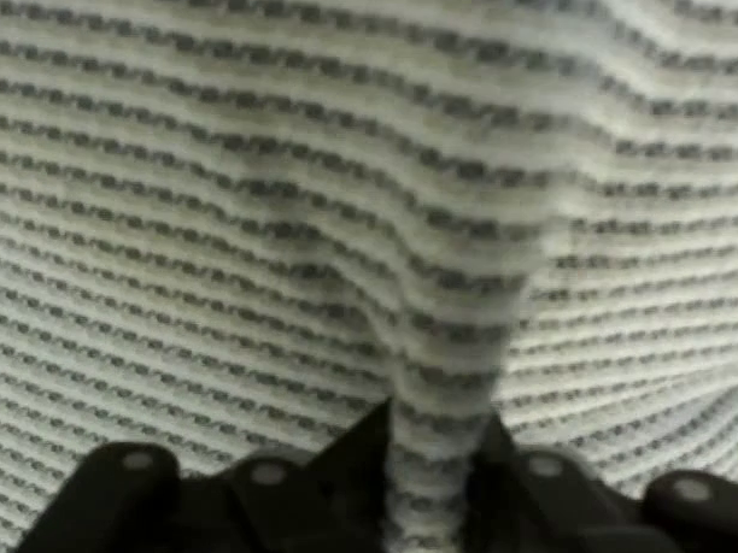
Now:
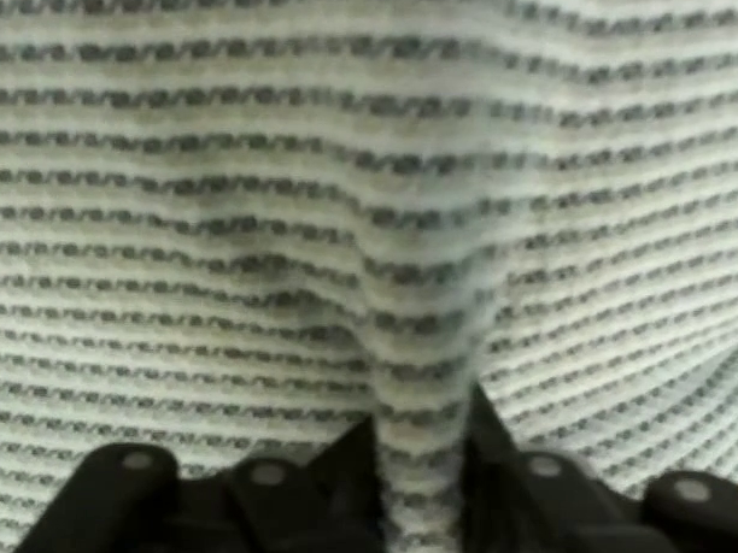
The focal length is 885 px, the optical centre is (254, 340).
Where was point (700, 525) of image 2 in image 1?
on the gripper
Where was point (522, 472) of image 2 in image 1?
on the gripper
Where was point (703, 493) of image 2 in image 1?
on the gripper
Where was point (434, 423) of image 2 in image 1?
moved
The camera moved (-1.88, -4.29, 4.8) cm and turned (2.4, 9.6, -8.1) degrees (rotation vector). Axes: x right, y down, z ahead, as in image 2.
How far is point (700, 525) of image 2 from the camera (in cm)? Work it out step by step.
Same point in image 1: it moves with the camera, so can't triangulate
Depth ≈ 11.5 cm
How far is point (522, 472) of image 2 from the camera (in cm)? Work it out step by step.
Same point in image 1: it moves with the camera, so can't triangulate
Depth ≈ 12.7 cm
